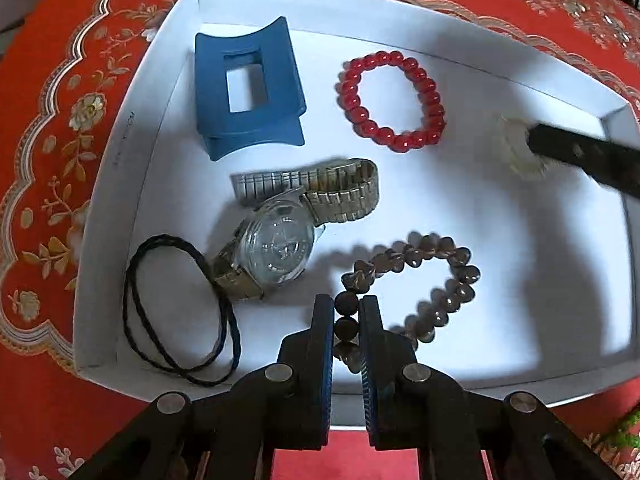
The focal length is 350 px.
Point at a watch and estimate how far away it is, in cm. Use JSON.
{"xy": [270, 246], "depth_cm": 13.0}
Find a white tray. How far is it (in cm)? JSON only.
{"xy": [568, 315], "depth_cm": 17.3}
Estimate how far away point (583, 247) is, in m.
0.189
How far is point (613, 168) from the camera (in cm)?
9.8
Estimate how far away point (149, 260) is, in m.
0.139
